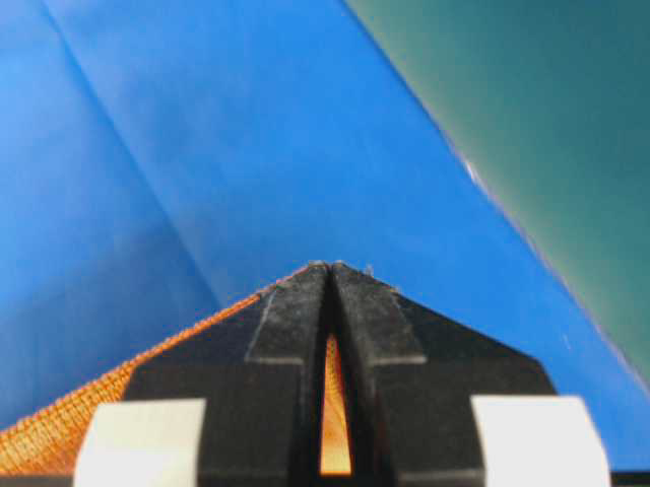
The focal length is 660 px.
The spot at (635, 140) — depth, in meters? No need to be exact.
0.40 m
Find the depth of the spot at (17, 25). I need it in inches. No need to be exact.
17 in
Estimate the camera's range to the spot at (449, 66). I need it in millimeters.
420 mm
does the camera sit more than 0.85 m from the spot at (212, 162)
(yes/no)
no
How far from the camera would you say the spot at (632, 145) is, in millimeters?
397 mm
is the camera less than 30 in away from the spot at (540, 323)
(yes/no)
yes
